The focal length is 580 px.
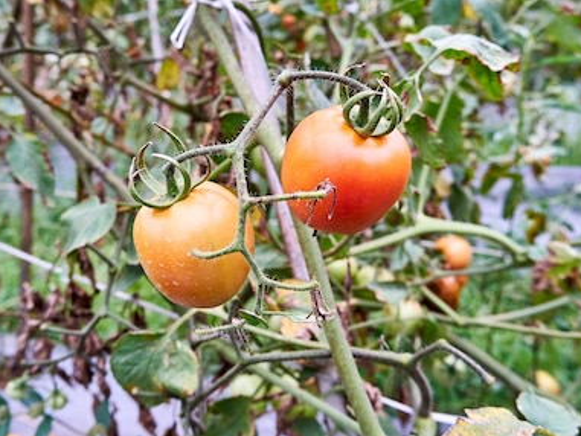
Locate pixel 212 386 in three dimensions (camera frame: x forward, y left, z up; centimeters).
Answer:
(55, 7, -16)

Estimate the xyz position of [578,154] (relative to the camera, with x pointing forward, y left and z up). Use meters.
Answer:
(3.08, -1.51, 0.34)

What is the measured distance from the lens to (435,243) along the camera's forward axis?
0.86 metres

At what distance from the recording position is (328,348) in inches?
17.9

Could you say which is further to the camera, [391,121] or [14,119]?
[14,119]

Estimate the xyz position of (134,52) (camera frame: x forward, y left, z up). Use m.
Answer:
(0.99, 0.27, 0.29)

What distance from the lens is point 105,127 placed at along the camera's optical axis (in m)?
0.82

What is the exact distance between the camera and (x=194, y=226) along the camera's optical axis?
1.12 ft

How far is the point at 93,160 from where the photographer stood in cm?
68

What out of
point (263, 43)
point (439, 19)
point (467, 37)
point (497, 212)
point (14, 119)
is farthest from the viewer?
point (497, 212)

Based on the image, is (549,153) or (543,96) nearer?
(549,153)

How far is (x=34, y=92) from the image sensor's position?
736 mm

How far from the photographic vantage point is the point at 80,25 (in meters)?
0.92

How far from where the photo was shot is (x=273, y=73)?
0.59 meters

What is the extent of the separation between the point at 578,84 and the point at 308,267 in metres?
2.19

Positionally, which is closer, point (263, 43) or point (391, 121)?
point (391, 121)

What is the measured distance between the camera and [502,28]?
2.28 ft

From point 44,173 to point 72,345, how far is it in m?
0.25

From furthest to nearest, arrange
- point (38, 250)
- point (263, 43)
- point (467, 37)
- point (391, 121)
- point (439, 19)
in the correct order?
1. point (38, 250)
2. point (439, 19)
3. point (263, 43)
4. point (467, 37)
5. point (391, 121)

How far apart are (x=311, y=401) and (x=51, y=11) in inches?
32.8

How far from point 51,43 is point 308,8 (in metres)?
1.35

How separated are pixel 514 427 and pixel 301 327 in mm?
211

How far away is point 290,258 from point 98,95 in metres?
0.81
